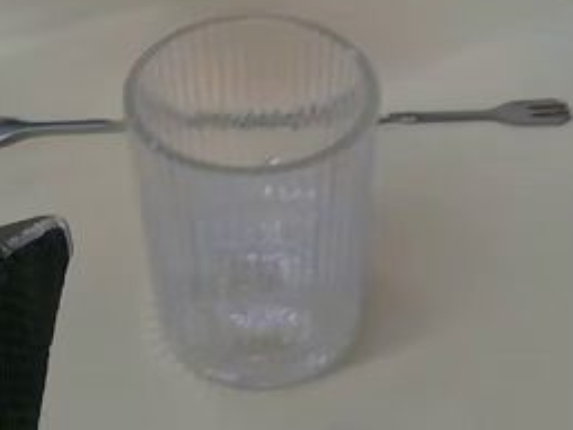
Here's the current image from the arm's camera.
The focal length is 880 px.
Input: How far from the camera would you say the spot at column 315, row 94 is? Use m.
Output: 0.262 m
Input: The spot at column 226, row 188 or the spot at column 159, row 328: which one is nearer the camera?
Output: The spot at column 226, row 188
Input: Say the depth of the spot at column 36, row 393. Use m.
Output: 0.090 m
Input: In this image, which is closer: the spot at column 34, row 382 or the spot at column 183, row 310?
Output: The spot at column 34, row 382
Input: is the spot at column 304, row 70 further away than 0.3 m from cam
Answer yes or no.
Output: No
